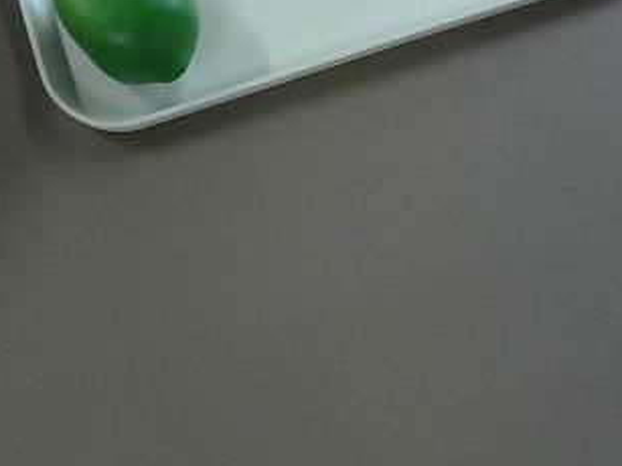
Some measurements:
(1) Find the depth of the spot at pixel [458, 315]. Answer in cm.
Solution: 38.4cm
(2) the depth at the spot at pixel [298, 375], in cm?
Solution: 37.5cm
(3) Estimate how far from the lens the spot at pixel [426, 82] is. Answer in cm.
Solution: 41.3cm
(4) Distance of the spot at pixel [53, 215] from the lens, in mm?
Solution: 392mm
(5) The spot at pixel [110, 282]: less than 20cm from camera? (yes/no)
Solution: no
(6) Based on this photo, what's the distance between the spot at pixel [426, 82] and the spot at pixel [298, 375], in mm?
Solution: 140mm
